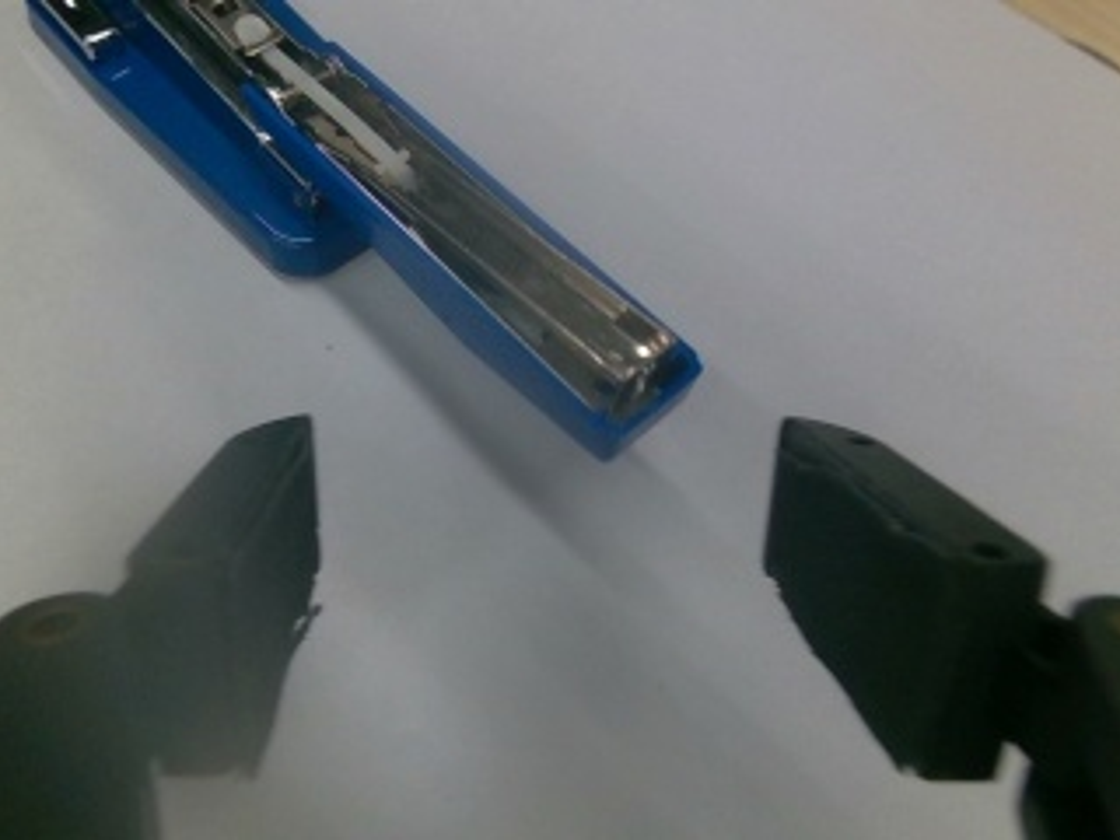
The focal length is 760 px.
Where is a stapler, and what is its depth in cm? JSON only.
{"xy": [267, 117], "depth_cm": 16.4}
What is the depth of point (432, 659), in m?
0.143
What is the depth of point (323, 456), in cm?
16.0
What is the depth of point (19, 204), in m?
0.186
